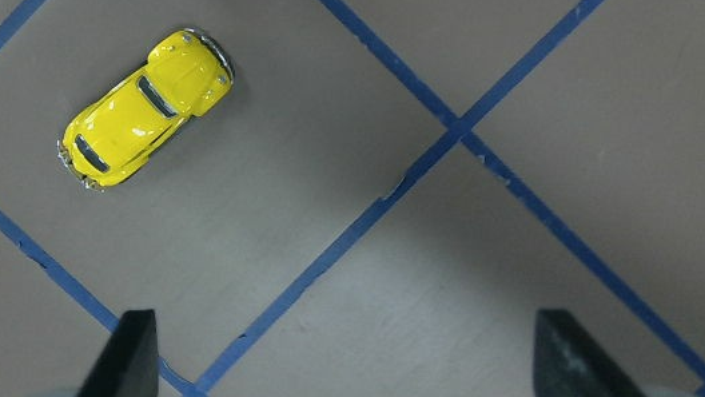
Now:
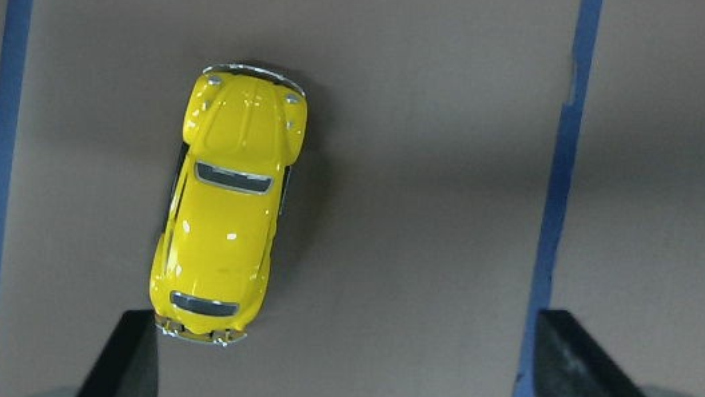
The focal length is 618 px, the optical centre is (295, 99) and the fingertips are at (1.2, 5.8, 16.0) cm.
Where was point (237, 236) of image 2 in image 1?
[136, 130]
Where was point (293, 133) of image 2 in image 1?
[208, 98]
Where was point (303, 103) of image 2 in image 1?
[227, 87]
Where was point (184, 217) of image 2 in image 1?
[114, 99]
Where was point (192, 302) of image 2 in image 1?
[88, 151]
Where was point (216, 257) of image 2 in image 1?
[116, 133]
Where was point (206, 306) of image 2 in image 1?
[93, 158]
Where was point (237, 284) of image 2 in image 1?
[116, 155]
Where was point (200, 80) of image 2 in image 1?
[179, 33]
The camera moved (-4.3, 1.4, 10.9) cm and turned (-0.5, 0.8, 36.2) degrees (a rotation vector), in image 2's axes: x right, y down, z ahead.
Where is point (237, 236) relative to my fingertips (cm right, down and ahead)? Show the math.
Same point in image 1: (136, 130)
Lens distortion: small
Corrected for the turn = (136, 130) rotated by (0.5, -0.8, -36.2) degrees = (175, 216)
Shift in x = 175 − 237 = -62 px
Pixels from centre = 175 − 295 = -120 px
Depth = (focal length × move right − pixels from centre × move ahead) / shift = (618 × (-4.3) − (-120) × 10.9) / (-62) = (-2657.4 − (-1308)) / (-62) = -1349.4 / (-62) = 21.8 cm
Right of the camera = (x − centre x) × depth / focal length = (237 − 295) × 21.8 / 618 = -2.0 cm
Down from the camera = (y − centre y) × depth / focal length = (236 − 99) × 21.8 / 618 = 4.8 cm
From the fingertips = (right, down, depth) − fingertips = (-2.0, 4.8, 21.8) − (1.2, 5.8, 16.0) = (-3.2, -1.0, 5.8) cm
Between the fingers? no
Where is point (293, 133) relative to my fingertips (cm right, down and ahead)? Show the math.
Same point in image 1: (208, 98)
Lens distortion: small
Corrected for the turn = (208, 98) rotated by (0.5, -0.8, -36.2) degrees = (214, 147)
Shift in x = 214 − 293 = -79 px
Pixels from centre = 214 − 295 = -81 px
Depth = (focal length × move right − pixels from centre × move ahead) / shift = (618 × (-4.3) − (-81) × 10.9) / (-79) = (-2657.4 − (-882.9)) / (-79) = -1774.5 / (-79) = 22.5 cm
Right of the camera = (x − centre x) × depth / focal length = (293 − 295) × 22.5 / 618 = -0.1 cm
Down from the camera = (y − centre y) × depth / focal length = (133 − 99) × 22.5 / 618 = 1.2 cm
From the fingertips = (right, down, depth) − fingertips = (-0.1, 1.2, 22.5) − (1.2, 5.8, 16.0) = (-1.3, -4.6, 6.5) cm
Between the fingers? no
